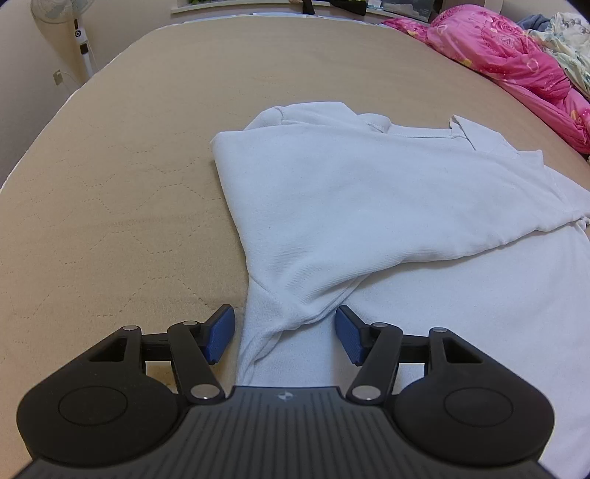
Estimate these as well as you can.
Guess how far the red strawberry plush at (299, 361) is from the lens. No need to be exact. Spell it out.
No red strawberry plush in view

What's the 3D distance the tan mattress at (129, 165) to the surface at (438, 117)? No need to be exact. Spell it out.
Four hundred fifty-four millimetres

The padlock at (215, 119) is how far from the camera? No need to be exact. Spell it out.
Not in the image

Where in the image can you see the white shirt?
(368, 206)

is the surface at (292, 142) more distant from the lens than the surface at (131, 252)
Yes

